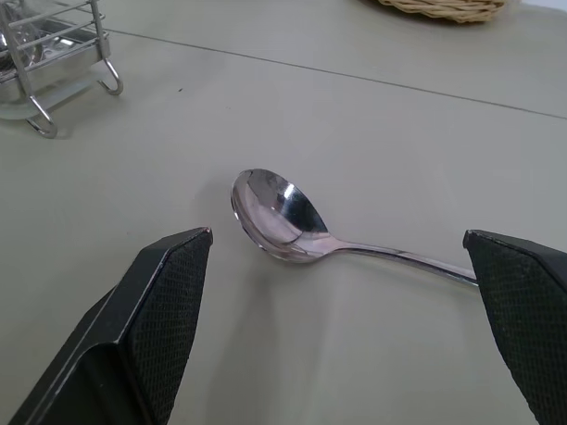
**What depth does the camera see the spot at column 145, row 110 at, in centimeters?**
19.9cm.

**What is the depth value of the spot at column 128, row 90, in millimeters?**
211mm.

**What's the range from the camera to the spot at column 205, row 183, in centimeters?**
16.0cm.

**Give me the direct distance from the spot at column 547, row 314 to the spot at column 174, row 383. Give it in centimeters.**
7.3cm.

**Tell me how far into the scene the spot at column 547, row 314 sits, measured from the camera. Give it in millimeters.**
69mm.

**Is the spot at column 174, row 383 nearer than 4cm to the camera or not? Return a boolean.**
False

